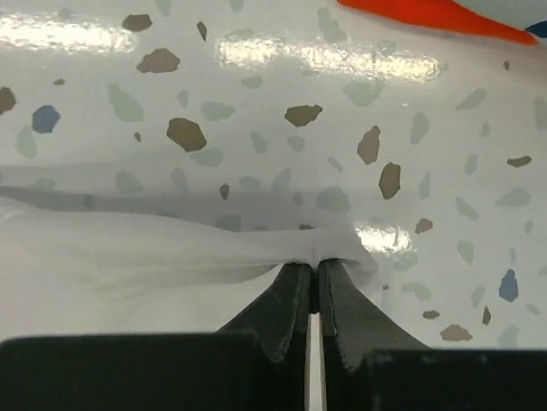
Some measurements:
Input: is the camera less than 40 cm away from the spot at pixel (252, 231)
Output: Yes.
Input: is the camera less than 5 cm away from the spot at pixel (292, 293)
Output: No.
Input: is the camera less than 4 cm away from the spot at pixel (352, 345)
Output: No.
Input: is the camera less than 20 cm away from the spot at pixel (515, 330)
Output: No.
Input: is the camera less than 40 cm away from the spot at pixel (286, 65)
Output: Yes.
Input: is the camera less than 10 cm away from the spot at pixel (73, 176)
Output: No.
